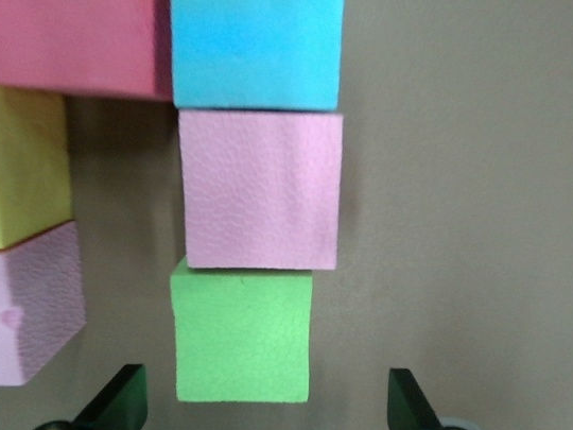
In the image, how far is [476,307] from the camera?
23.5 centimetres

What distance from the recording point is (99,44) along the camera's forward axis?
0.15 meters

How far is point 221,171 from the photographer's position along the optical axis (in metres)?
0.15

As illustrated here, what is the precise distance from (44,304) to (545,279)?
0.871 feet

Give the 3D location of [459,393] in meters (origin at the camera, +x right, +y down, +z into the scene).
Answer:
(0.108, 0.111, 0.247)

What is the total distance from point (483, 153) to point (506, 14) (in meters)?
0.07

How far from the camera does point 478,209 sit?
0.22 meters

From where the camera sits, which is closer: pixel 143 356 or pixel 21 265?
pixel 21 265

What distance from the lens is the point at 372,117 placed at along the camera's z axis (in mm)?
211

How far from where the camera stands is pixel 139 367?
144 millimetres

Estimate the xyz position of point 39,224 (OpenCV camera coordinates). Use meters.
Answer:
(-0.112, 0.004, 0.187)

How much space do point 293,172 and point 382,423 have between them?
0.18 metres

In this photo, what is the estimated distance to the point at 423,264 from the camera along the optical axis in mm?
229

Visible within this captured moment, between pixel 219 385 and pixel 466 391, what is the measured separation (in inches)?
6.40

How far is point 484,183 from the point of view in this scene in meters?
0.22

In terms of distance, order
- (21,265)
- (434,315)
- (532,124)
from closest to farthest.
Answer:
(21,265) → (532,124) → (434,315)

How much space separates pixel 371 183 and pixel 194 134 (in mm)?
104

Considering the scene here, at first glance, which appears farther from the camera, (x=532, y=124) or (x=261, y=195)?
(x=532, y=124)

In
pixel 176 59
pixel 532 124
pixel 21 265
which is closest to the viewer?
pixel 176 59

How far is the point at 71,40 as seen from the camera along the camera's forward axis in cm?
14.6

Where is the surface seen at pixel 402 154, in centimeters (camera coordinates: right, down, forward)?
(6.1, -3.1, 21.5)

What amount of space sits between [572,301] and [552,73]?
0.426 ft
